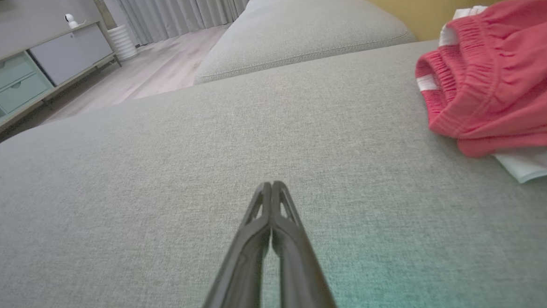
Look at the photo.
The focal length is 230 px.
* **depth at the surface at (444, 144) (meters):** 0.17
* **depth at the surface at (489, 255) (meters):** 0.11
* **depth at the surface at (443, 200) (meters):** 0.14
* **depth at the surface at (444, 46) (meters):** 0.19
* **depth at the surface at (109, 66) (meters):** 2.85
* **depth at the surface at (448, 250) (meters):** 0.12
